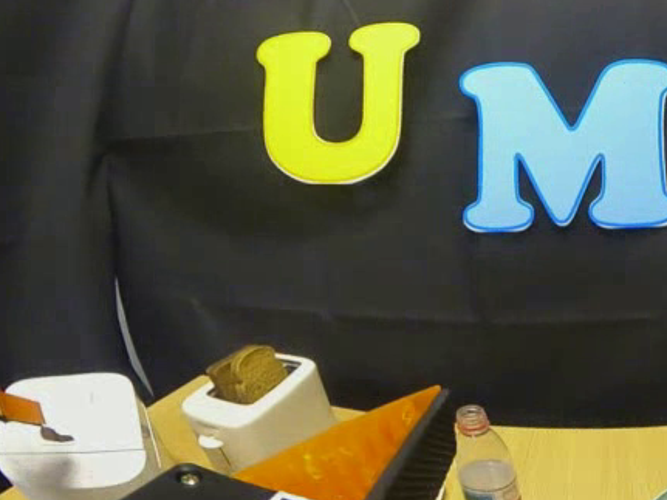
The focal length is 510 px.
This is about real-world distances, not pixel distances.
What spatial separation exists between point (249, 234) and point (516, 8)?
691 millimetres

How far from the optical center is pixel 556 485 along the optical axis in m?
0.55

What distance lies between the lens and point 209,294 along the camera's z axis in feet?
3.46

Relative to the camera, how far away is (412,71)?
824 millimetres

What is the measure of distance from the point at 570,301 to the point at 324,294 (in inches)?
17.79

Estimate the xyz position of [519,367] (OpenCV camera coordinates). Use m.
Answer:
(0.302, 0.237, 0.803)

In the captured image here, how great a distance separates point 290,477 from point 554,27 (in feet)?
2.75

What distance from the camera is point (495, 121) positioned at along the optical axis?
76.3 centimetres

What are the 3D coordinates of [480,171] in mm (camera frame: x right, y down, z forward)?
(241, -148, 788)

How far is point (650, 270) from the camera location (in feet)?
2.19

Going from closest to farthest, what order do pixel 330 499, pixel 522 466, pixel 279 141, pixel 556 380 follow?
pixel 330 499 < pixel 522 466 < pixel 556 380 < pixel 279 141

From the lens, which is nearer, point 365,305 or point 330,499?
point 330,499

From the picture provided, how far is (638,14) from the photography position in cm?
62.1

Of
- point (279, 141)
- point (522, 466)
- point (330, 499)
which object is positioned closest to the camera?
point (330, 499)

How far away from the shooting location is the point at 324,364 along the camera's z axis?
3.230 feet

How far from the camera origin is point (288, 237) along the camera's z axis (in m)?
0.97

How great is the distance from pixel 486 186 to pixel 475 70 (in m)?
0.23

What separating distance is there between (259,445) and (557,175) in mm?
643

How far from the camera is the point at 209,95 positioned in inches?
39.22

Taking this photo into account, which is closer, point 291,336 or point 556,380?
point 556,380

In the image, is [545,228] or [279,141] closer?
[545,228]

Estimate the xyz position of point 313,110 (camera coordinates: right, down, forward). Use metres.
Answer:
(-0.050, -0.285, 0.915)

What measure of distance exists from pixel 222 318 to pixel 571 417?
720 mm
